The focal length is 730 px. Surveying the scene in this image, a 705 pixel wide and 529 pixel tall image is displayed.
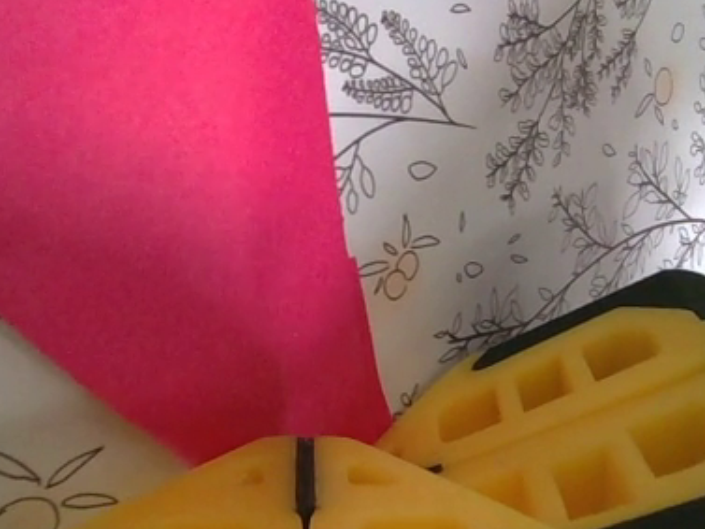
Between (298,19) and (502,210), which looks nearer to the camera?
(298,19)

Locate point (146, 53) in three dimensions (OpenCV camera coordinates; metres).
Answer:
(-0.022, -0.023, 0.075)

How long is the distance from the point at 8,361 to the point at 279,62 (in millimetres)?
48

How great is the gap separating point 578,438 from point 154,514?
0.181 feet

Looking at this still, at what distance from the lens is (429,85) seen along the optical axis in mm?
116

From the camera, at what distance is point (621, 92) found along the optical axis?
0.525 ft

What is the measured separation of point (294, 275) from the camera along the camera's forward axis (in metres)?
0.097

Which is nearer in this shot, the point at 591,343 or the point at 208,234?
the point at 208,234

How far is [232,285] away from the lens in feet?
0.291

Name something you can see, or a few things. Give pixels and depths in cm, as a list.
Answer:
- paper (60, 94): 6.9 cm

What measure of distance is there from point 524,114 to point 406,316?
0.045m

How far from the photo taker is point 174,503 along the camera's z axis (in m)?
0.074

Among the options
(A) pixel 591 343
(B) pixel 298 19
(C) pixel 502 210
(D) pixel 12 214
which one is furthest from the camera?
(C) pixel 502 210

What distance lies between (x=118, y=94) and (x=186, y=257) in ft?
0.066

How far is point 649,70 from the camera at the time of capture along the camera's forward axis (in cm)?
16.7

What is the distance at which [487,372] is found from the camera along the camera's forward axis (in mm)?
121

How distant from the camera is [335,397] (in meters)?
0.108

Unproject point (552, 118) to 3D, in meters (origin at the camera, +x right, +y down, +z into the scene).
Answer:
(0.039, -0.028, 0.143)
